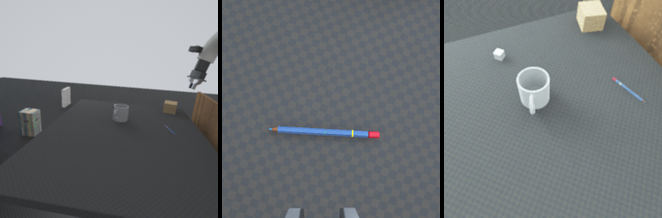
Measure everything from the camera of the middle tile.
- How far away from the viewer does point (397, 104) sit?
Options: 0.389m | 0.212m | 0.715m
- 0.389m
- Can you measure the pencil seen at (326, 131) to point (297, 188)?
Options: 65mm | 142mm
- 65mm
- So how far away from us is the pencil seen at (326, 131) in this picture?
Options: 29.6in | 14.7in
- 14.7in
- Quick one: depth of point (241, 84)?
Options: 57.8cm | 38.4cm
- 38.4cm
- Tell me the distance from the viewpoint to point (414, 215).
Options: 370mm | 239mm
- 370mm
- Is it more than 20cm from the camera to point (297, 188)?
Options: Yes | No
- Yes
